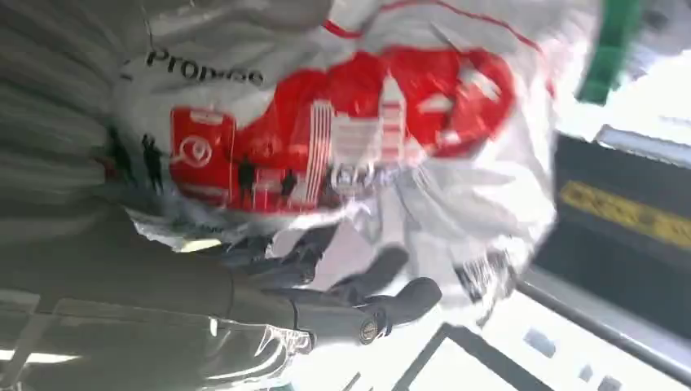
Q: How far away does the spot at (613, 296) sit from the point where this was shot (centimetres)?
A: 23.0cm
